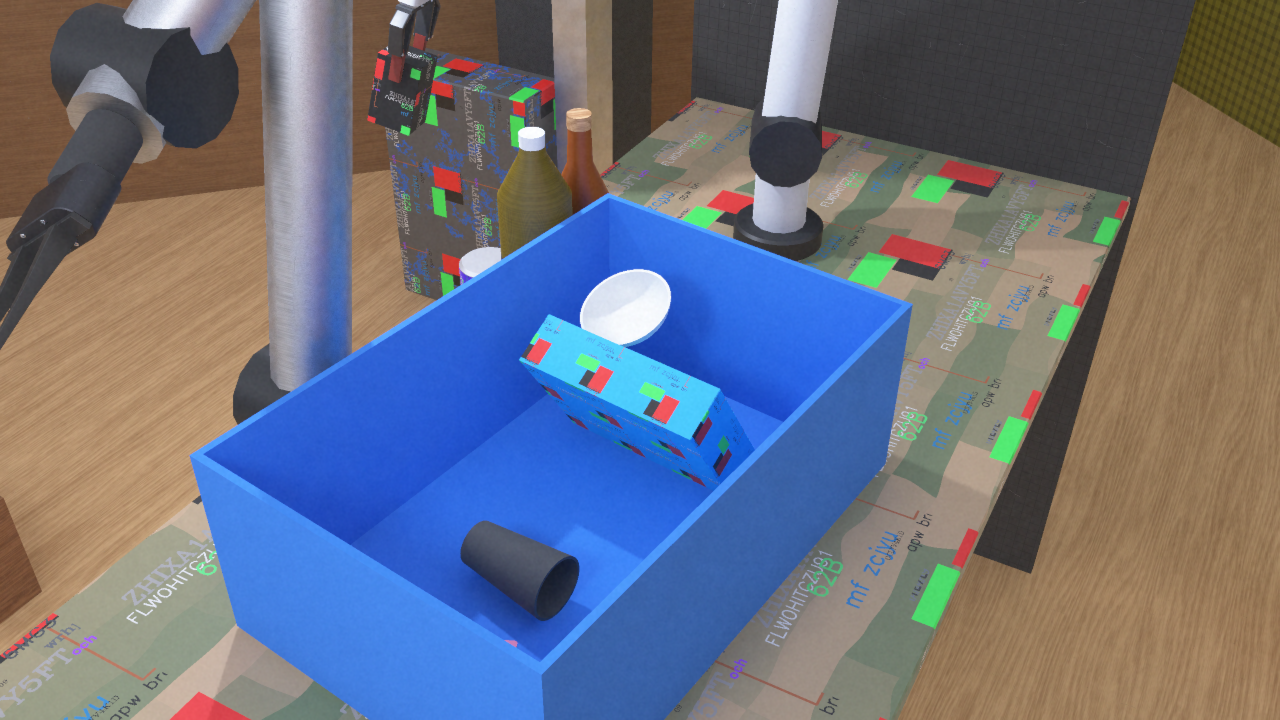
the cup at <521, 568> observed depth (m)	1.2
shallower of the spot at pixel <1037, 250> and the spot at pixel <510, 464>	spot at pixel <510, 464>
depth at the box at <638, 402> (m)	1.2
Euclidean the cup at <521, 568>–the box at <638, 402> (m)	0.2
